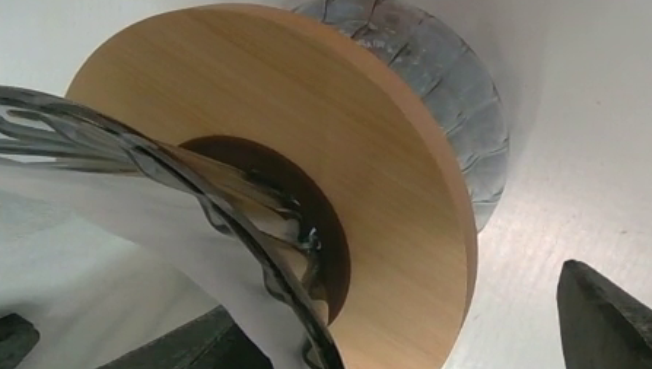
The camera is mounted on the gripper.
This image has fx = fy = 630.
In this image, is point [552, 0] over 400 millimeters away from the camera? no
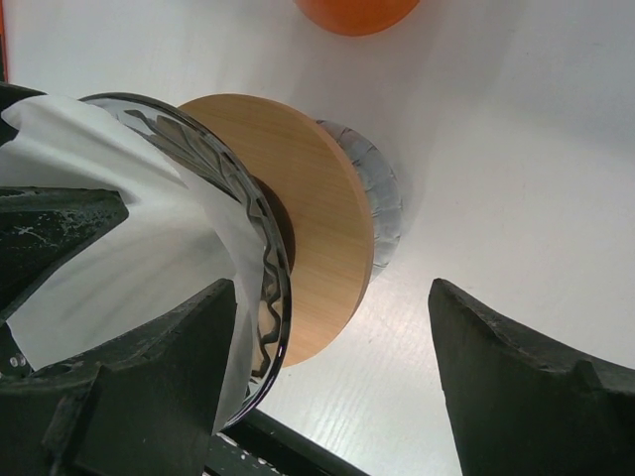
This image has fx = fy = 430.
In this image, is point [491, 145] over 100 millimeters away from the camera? yes
